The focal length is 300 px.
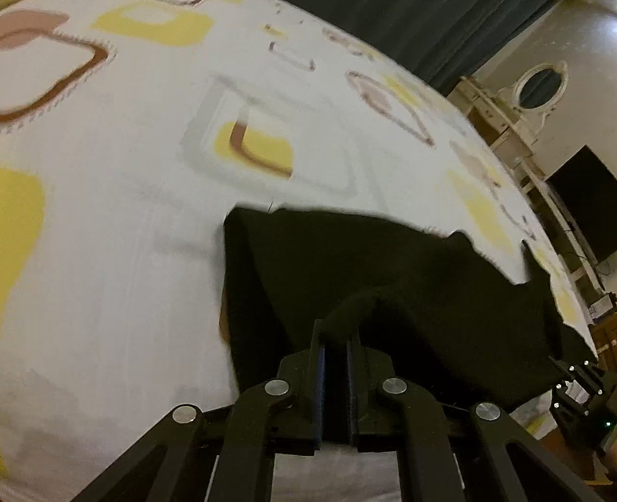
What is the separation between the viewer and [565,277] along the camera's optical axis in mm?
802

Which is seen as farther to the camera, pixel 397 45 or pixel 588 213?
pixel 397 45

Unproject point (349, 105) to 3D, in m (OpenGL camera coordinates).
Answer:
(0.072, 0.268, -0.502)

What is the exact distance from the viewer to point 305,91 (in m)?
0.439

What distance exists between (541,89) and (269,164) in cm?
328.8

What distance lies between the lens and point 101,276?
0.145 metres

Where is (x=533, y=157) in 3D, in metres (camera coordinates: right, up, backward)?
(1.875, 0.799, -1.919)

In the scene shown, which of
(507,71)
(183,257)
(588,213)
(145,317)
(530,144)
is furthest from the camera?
(507,71)

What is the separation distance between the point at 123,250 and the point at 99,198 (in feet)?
0.152

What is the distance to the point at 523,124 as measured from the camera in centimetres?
202.5

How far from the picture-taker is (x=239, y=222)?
0.647 ft

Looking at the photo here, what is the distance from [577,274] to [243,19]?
2.143 meters

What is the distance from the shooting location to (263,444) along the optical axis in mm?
54

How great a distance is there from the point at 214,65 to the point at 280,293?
0.357m

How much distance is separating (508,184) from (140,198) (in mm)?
1236

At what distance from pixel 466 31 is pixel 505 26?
532 millimetres

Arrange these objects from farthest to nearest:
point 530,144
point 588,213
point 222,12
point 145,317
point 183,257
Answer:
1. point 530,144
2. point 588,213
3. point 222,12
4. point 183,257
5. point 145,317

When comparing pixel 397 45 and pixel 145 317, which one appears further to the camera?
pixel 397 45

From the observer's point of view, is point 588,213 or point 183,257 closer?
point 183,257

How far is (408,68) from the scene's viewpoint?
2526 millimetres

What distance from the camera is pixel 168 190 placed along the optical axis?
0.205 m

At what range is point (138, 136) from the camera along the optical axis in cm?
21.7

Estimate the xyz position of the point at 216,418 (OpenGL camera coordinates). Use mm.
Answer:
(-25, -44, -68)
